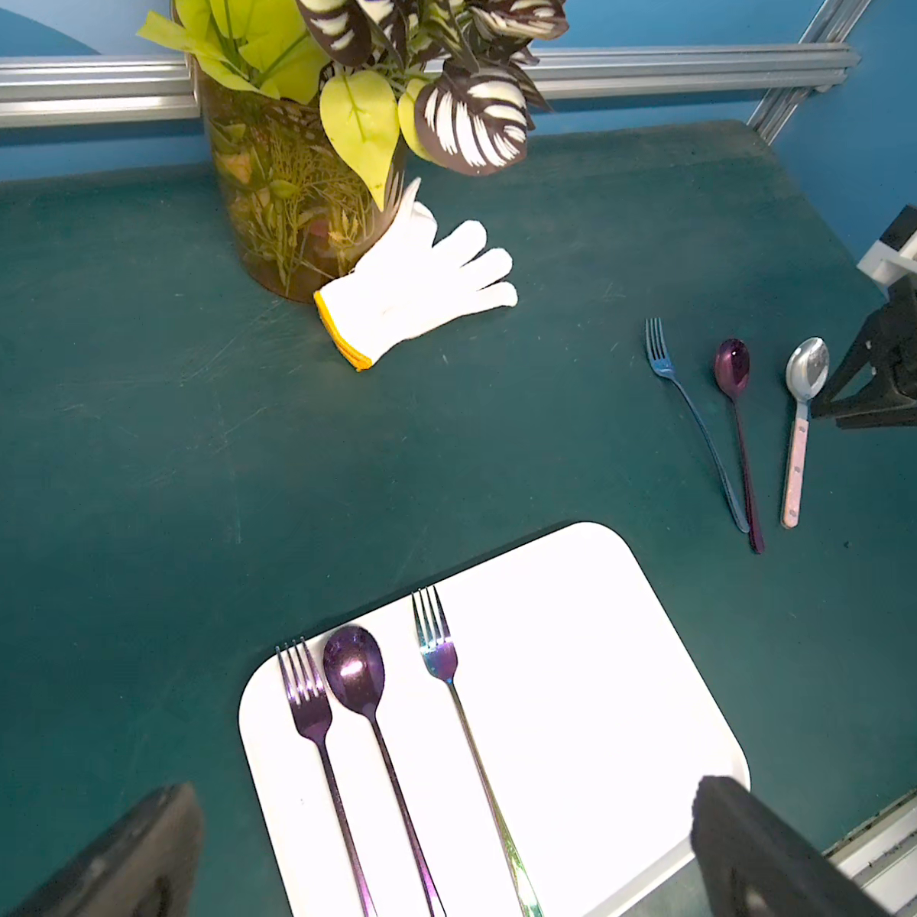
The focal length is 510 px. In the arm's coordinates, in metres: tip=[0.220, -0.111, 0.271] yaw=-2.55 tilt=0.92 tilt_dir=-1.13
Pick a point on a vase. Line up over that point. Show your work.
Vase: pixel (306, 218)
Where the gripper would land: (366, 761)
Gap right in the picture ≈ -0.070 m
Gap up in the picture ≈ 0.340 m
Picture right, in the arm's axes = (cos(yaw), sin(yaw)) = (cos(-2.55), sin(-2.55)) = (-0.830, -0.558)
Picture up, in the arm's axes = (-sin(yaw), cos(yaw)) = (0.558, -0.830)
Move = gap right × picture right + gap up × picture up = -0.070 × (-0.830, -0.558) + 0.340 × (0.558, -0.830) = (0.248, -0.243) m
Target = tip + move = (0.220, -0.111) + (0.248, -0.243) = (0.468, -0.354) m
Length of the move = √(0.248² + (-0.243)²) = 0.347 m
Lined up before the move (within 0.02 m)? 0.347 ≥ 0.02, so no
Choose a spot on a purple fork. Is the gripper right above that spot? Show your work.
Purple fork: pixel (306, 692)
Where the gripper would land: (366, 761)
Gap right in the picture ≈ -0.041 m
Gap up in the picture ≈ 0.037 m
Picture right, in the arm's axes = (cos(yaw), sin(yaw)) = (cos(-2.55), sin(-2.55)) = (-0.830, -0.558)
Picture up, in the arm's axes = (-sin(yaw), cos(yaw)) = (0.558, -0.830)
Move = gap right × picture right + gap up × picture up = -0.041 × (-0.830, -0.558) + 0.037 × (0.558, -0.830) = (0.055, -0.008) m
Target = tip + move = (0.220, -0.111) + (0.055, -0.008) = (0.275, -0.119) m
Length of the move = √(0.055² + (-0.008)²) = 0.056 m
Lined up (within 0.02 m)? 0.056 ≥ 0.02, so no
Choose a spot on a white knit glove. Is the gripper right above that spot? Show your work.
White knit glove: pixel (413, 284)
Where the gripper would land: (366, 761)
Gap right in the picture ≈ 0.017 m
Gap up in the picture ≈ 0.351 m
Picture right, in the arm's axes = (cos(yaw), sin(yaw)) = (cos(-2.55), sin(-2.55)) = (-0.830, -0.558)
Picture up, in the arm's axes = (-sin(yaw), cos(yaw)) = (0.558, -0.830)
Move = gap right × picture right + gap up × picture up = 0.017 × (-0.830, -0.558) + 0.351 × (0.558, -0.830) = (0.182, -0.301) m
Target = tip + move = (0.220, -0.111) + (0.182, -0.301) = (0.402, -0.412) m
Length of the move = √(0.182² + (-0.301)²) = 0.352 m
Lined up (within 0.02 m)? 0.352 ≥ 0.02, so no
